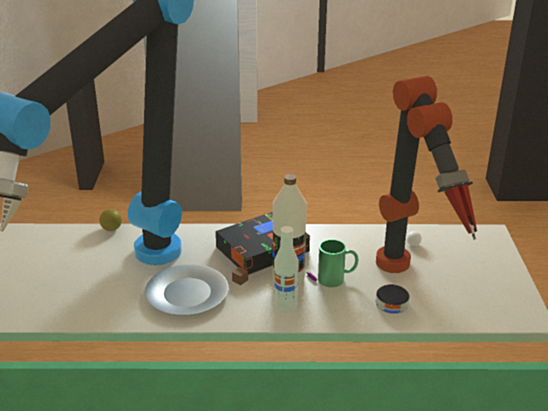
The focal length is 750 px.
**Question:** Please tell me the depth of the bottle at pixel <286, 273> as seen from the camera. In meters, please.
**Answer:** 1.85 m

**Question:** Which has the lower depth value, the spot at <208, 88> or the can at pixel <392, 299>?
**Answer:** The can at pixel <392, 299>

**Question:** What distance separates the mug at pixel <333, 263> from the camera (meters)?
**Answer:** 1.96 m

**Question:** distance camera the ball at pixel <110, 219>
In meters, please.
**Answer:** 2.19 m

